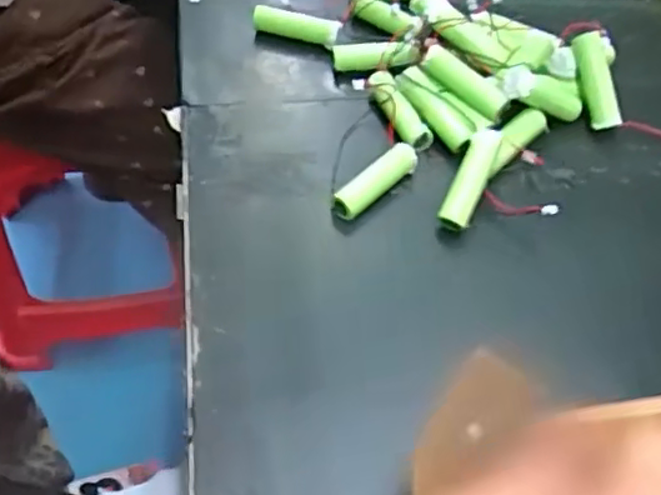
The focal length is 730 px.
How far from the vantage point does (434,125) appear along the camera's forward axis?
378 mm

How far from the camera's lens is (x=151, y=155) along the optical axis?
72.8 cm

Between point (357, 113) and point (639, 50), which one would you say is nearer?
point (357, 113)

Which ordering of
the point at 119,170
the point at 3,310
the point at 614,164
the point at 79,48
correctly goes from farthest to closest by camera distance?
the point at 3,310
the point at 119,170
the point at 79,48
the point at 614,164

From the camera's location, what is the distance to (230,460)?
28.2cm

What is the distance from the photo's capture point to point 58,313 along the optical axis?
1030 millimetres

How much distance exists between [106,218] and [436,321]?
1086mm

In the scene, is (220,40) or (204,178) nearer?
(204,178)

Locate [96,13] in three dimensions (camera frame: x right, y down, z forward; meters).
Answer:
(-0.221, -0.221, 0.693)

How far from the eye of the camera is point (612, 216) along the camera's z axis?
37.6cm

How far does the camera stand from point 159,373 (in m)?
1.185

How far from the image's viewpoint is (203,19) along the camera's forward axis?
45.0 centimetres

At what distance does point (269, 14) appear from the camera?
43.0 cm

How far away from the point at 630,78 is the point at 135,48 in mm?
473

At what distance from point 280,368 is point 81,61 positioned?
0.463 metres

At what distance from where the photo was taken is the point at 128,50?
2.315 ft

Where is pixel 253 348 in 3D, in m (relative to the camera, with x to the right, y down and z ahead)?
(-0.035, 0.046, 0.333)

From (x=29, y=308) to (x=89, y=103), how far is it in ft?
1.453

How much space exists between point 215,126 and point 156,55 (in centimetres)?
36.9

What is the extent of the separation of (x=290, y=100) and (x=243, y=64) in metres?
0.043

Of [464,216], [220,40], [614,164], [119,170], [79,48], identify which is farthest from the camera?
[119,170]

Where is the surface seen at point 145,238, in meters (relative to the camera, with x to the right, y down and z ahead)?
(-0.342, -0.017, 1.354)

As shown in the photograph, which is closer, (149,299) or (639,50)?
(639,50)
